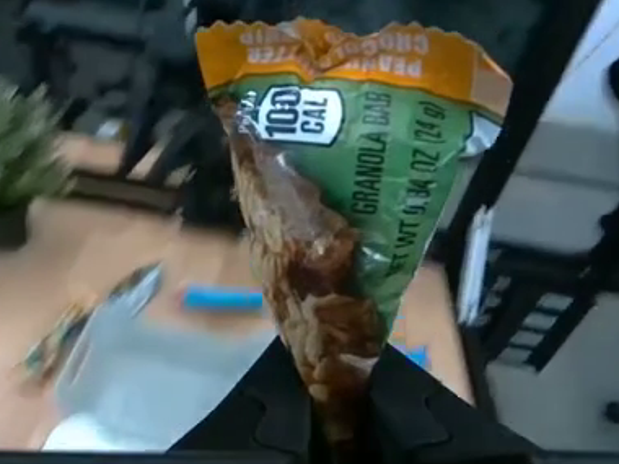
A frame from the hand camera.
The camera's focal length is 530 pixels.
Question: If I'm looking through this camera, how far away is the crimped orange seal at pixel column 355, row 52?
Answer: 79 millimeters

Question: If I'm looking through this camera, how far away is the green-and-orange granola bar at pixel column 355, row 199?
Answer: 76 millimeters

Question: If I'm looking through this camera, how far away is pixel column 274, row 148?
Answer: 78 millimeters

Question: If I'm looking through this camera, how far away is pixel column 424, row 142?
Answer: 76 millimeters

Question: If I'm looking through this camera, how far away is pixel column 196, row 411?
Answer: 550 millimeters

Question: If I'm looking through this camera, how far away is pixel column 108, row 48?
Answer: 1010 millimeters

